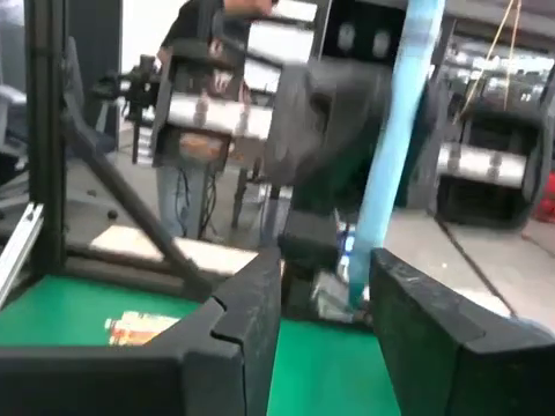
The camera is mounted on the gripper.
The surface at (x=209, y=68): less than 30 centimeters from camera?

Yes

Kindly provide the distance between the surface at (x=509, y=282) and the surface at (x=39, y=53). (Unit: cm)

309.8

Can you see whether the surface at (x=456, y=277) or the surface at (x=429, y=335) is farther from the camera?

surface at (x=456, y=277)

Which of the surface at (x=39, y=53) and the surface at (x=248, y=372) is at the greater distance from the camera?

surface at (x=39, y=53)

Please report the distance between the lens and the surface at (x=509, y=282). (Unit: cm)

269.4

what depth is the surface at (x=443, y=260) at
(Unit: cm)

289.9

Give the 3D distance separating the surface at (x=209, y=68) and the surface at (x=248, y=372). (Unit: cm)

15.4

